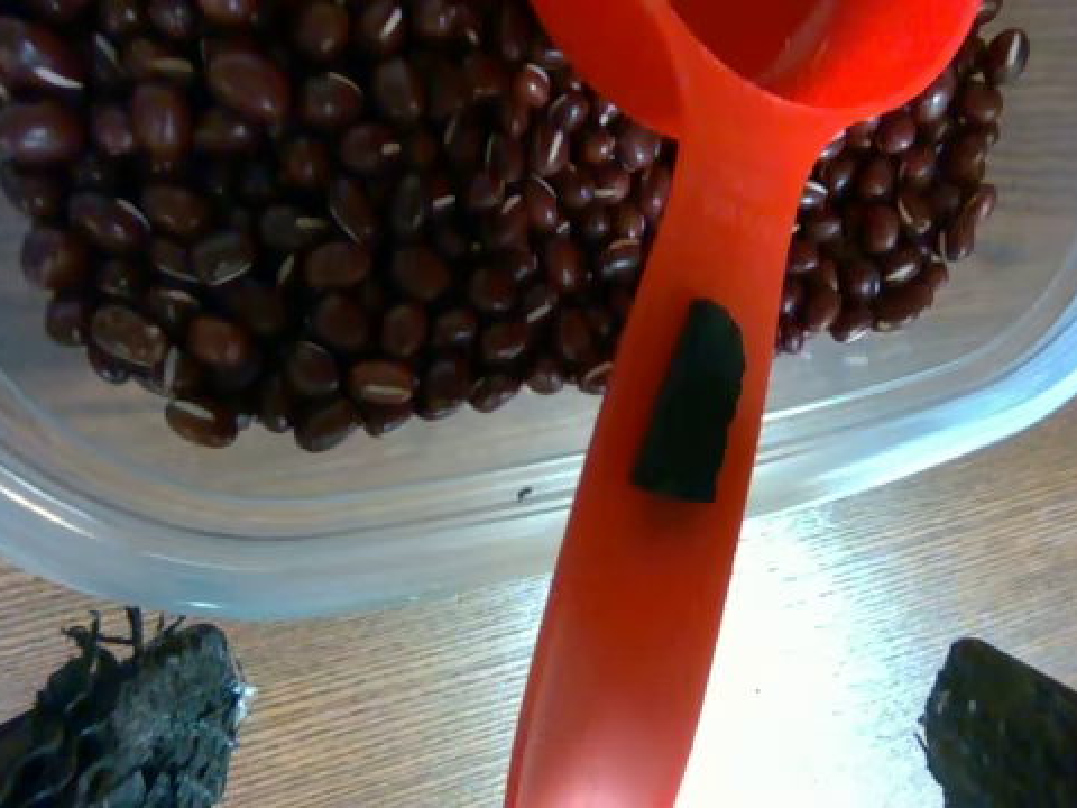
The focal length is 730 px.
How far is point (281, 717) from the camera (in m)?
0.155
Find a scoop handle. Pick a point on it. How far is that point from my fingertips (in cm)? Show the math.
Where the fingertips would meet: pixel (591, 670), depth ≈ 9.5 cm
Scoop handle: pixel (647, 557), depth ≈ 7.0 cm
Ahead = object depth - fingertip depth = 7.0 - 9.5 = -2.5 cm
Right of the fingertips ≈ 0.5 cm
Down from the fingertips ≈ -2.0 cm
Total distance = √(ahead² + right² + down²) = √((-2.5)² + 0.5² + (-2.0)²) = 3.2 cm
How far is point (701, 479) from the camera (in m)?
0.070
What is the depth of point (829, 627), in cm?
20.3
